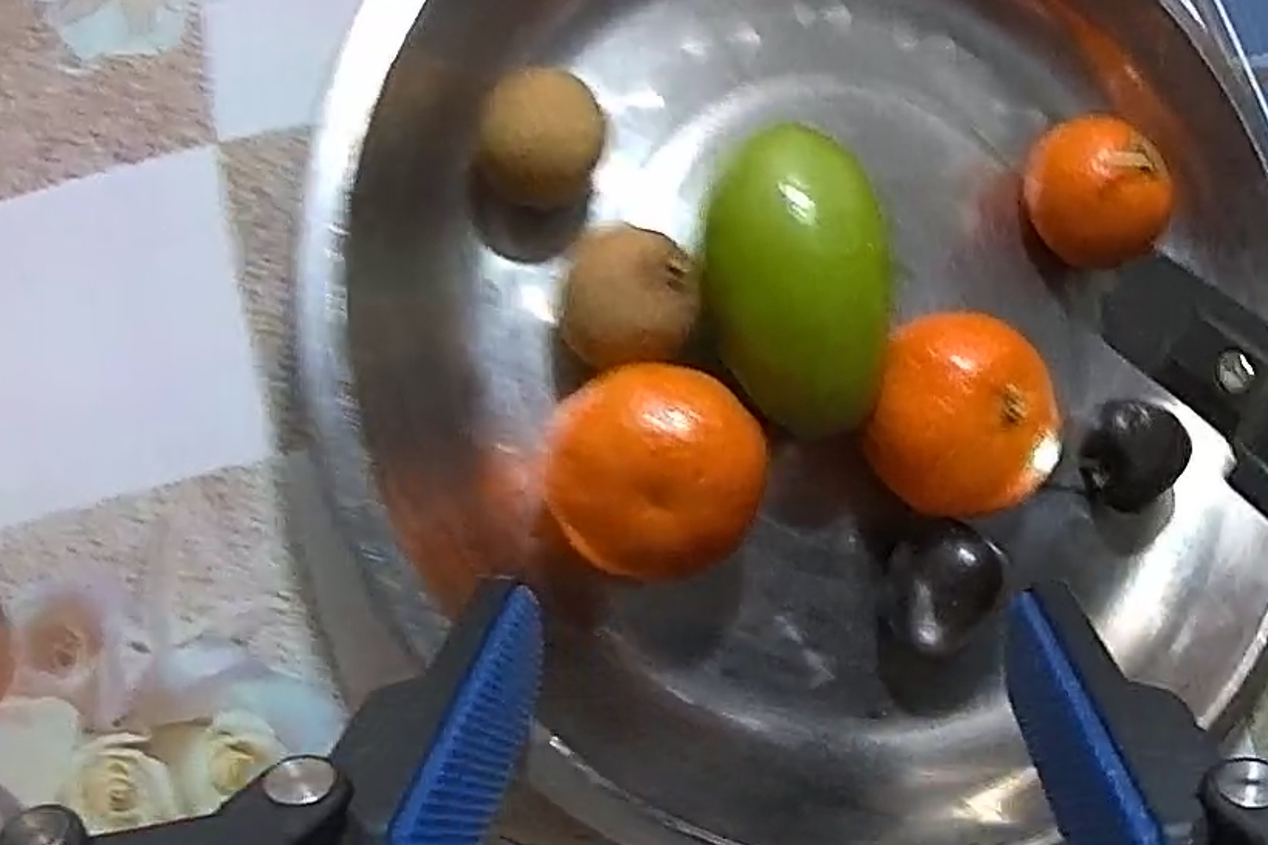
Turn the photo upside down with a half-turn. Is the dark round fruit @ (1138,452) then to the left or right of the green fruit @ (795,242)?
left

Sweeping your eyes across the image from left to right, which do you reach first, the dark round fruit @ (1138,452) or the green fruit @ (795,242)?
the green fruit

